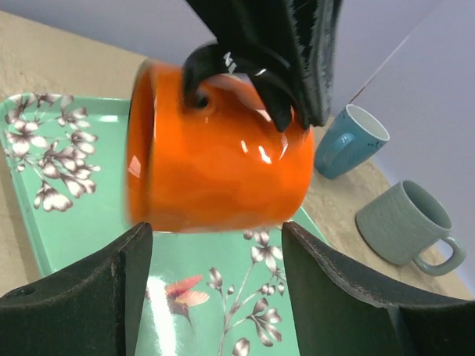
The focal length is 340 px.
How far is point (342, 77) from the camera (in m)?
0.729
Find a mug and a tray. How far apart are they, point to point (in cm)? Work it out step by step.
Mug: at (403, 221), depth ≈ 44.6 cm
Tray: at (217, 283), depth ≈ 31.1 cm
Offset in the image plane ≈ 24.9 cm
Depth offset = 44.6 - 31.1 = 13.5 cm
Distance = √(offset in the image plane² + depth offset²) = √(24.9² + 13.5²) = 28.3 cm
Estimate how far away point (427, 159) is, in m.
0.647
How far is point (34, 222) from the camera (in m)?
0.265
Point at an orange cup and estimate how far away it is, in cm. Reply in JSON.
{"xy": [219, 171], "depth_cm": 14.2}
